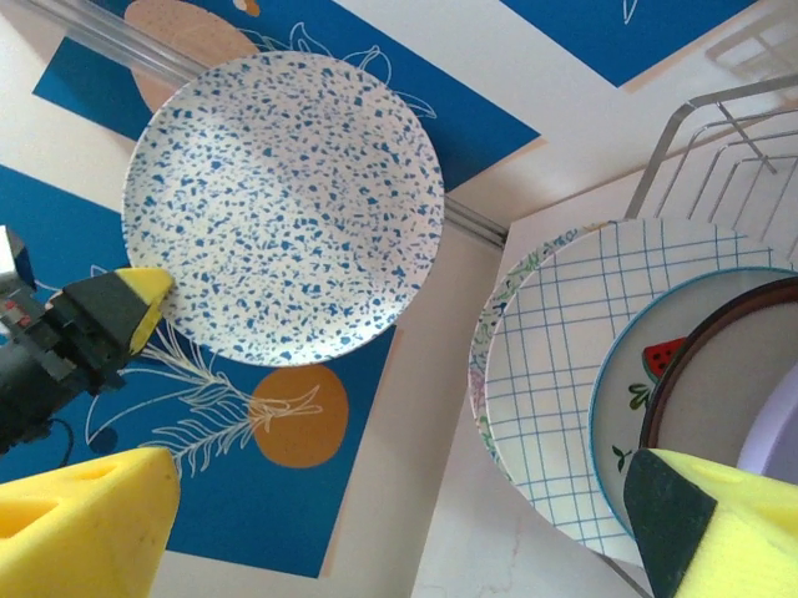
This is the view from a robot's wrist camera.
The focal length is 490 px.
**In this image, is the grid-lined plate at (561, 388) less than 0.63 m from the tips of the fingers? True or false?**
True.

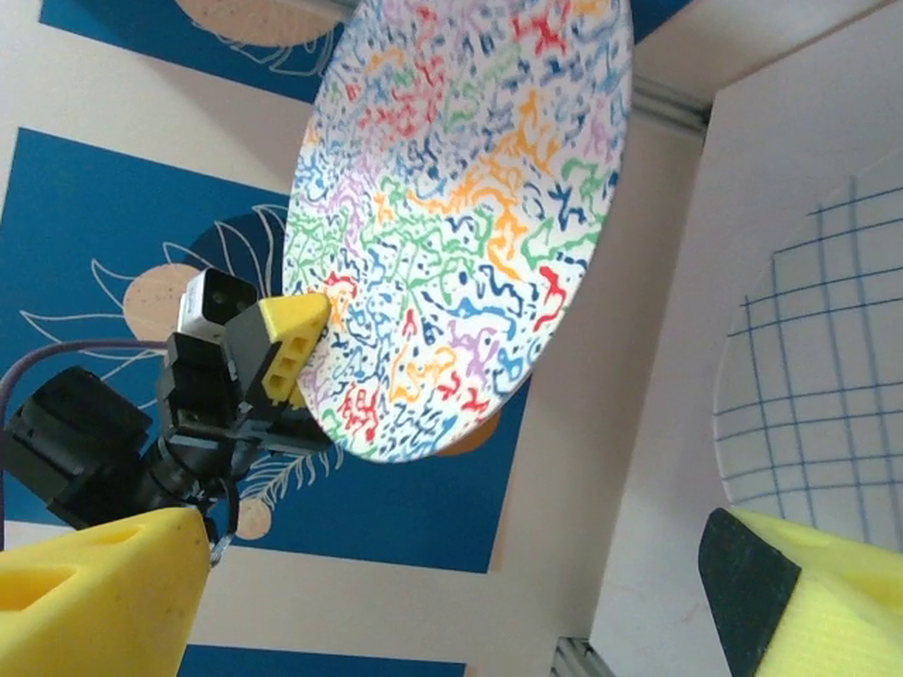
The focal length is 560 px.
**In this image, is the grid-lined plate at (827, 382) less than 0.3 m from the tips of the fingers? True or false?**
True.

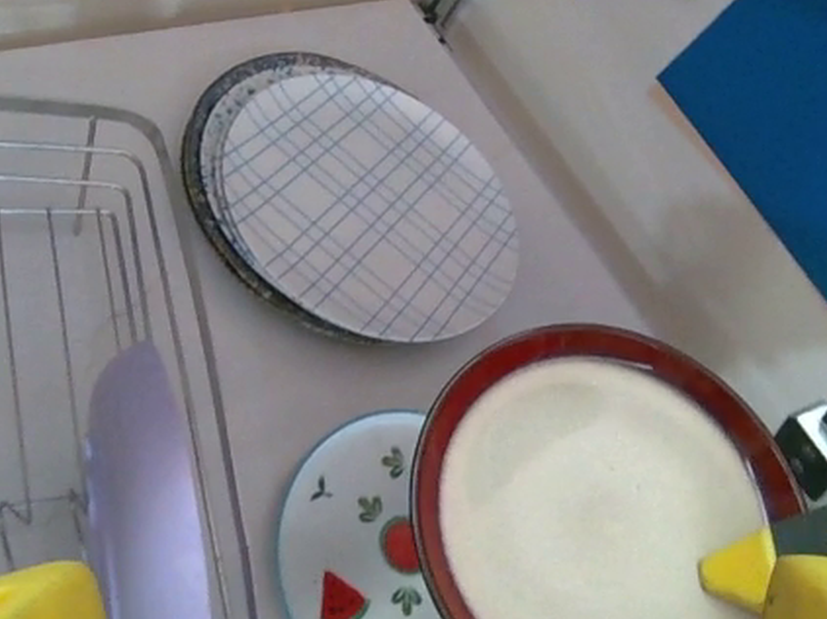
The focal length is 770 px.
**In this image, is the lilac plate at (151, 530) less than 0.1 m from the tips of the fingers? True or false?**
False.

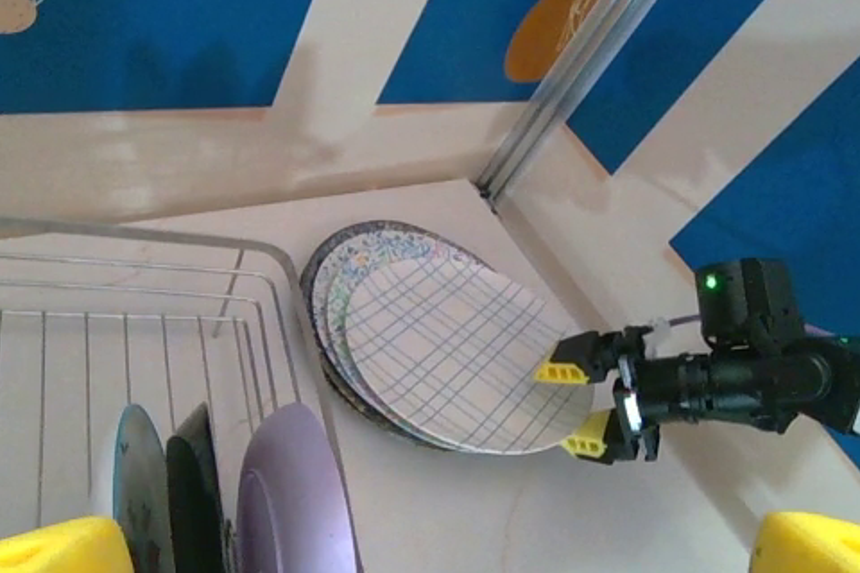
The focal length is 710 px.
**In this image, is the lilac plate at (292, 568) less than 0.59 m from the tips of the fingers? True or false?**
True.

